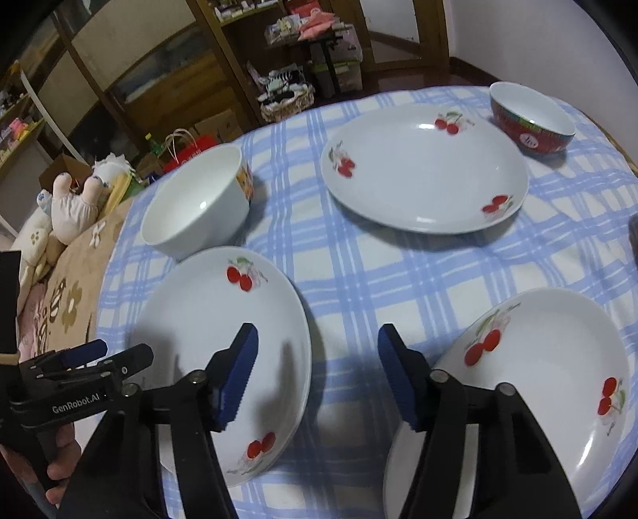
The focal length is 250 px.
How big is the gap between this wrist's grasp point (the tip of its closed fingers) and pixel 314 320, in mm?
32

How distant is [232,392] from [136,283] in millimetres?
262

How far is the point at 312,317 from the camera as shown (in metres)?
0.162

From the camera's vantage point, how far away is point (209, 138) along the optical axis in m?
0.797

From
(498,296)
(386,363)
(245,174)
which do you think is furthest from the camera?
(245,174)

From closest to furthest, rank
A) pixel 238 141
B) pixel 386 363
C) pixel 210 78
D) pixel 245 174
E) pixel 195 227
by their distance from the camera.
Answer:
pixel 386 363 → pixel 195 227 → pixel 245 174 → pixel 238 141 → pixel 210 78

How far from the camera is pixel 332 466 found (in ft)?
0.377

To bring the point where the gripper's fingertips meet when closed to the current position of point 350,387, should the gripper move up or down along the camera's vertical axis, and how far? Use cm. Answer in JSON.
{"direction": "down", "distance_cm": 3.8}

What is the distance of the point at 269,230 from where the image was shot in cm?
21.7

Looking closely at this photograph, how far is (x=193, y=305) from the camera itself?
0.680ft

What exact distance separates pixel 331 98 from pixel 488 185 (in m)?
1.348

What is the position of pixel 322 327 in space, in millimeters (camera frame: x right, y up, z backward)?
(3, -41, -157)

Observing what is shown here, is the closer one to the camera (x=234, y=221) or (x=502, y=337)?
(x=502, y=337)

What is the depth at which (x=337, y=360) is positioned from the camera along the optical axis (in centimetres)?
14.5

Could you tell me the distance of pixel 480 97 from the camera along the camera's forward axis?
0.767 feet

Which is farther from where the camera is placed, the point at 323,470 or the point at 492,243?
the point at 492,243

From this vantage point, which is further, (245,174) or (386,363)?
(245,174)

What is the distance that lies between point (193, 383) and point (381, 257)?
14.2 cm

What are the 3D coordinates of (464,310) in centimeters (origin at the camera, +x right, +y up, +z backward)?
(9.4, -2.9, -13.6)

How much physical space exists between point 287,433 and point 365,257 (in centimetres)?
12.7

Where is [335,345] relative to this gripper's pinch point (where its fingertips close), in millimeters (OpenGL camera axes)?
(9, -15, -21)

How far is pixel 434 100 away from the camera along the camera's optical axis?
0.248 meters

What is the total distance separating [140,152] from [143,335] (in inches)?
60.05

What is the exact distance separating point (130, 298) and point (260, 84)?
123.4 cm

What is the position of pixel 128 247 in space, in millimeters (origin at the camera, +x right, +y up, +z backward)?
(-284, 25, -288)

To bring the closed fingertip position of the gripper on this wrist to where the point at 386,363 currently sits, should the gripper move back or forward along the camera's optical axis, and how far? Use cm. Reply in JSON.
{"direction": "back", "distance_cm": 3.0}

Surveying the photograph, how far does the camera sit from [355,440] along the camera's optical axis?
0.394ft
